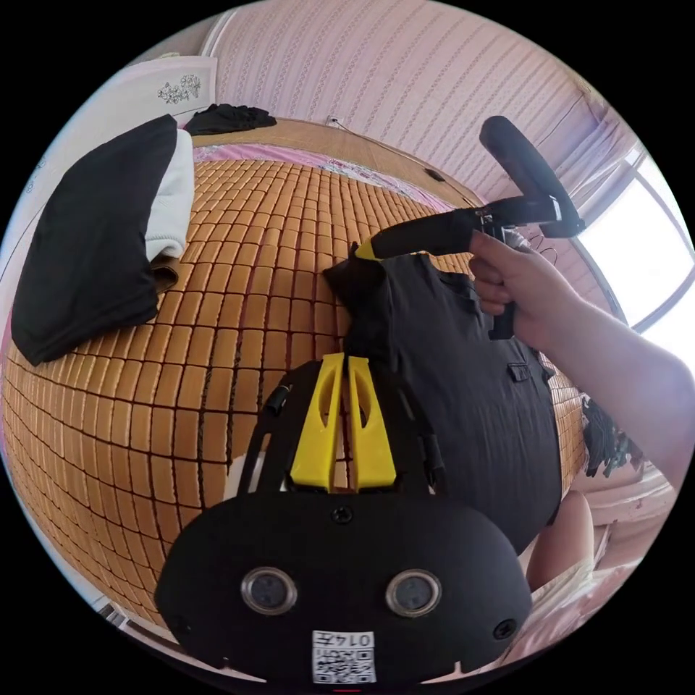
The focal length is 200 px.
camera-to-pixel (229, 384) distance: 15 cm
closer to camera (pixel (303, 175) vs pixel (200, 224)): Pixel (200, 224)
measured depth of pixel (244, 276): 19 cm
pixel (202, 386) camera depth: 14 cm
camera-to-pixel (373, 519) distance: 4 cm
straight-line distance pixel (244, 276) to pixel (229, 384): 11 cm
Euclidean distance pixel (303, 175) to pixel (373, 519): 53 cm
